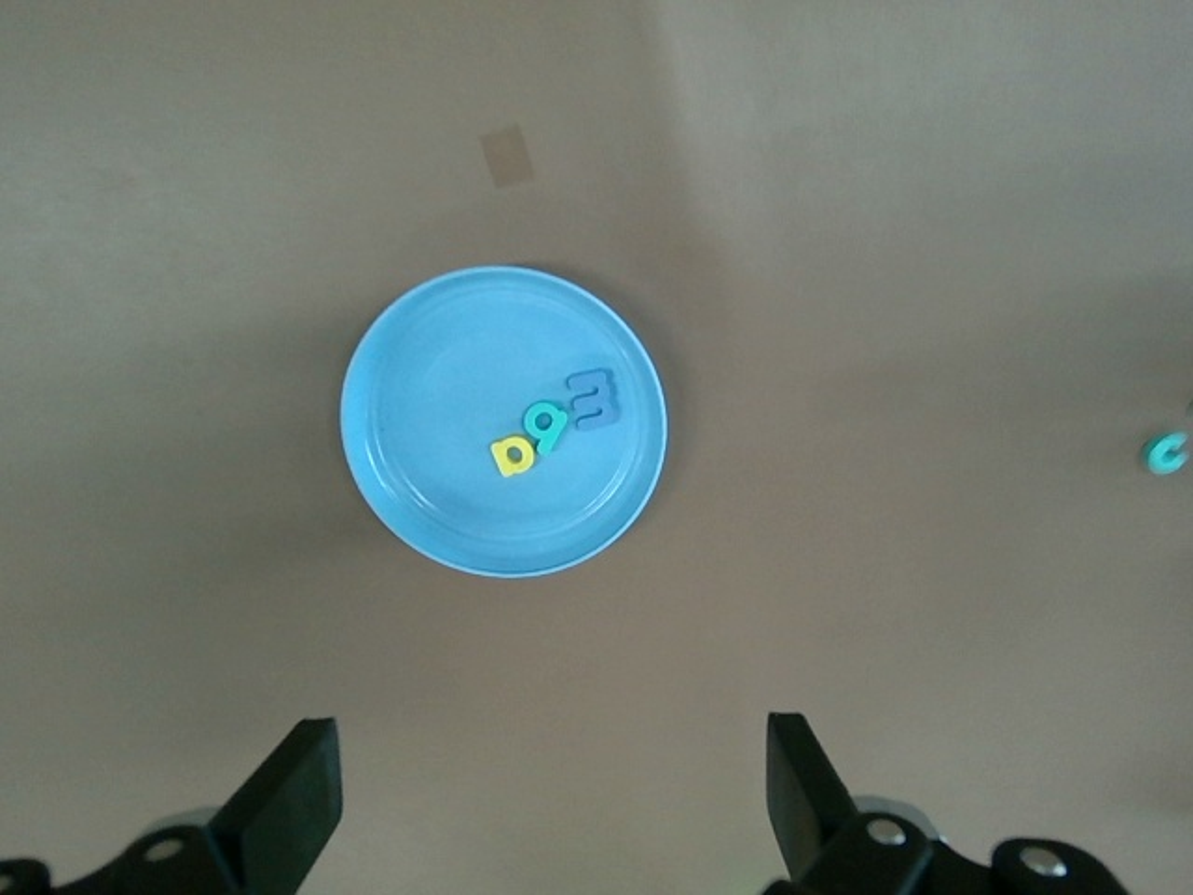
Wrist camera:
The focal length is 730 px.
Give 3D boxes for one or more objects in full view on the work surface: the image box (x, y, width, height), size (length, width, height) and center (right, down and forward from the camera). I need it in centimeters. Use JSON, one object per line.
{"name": "blue plate", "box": [341, 267, 326, 311], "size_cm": [19.3, 19.1, 2.1], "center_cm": [-5.8, -1.3, 45.5]}

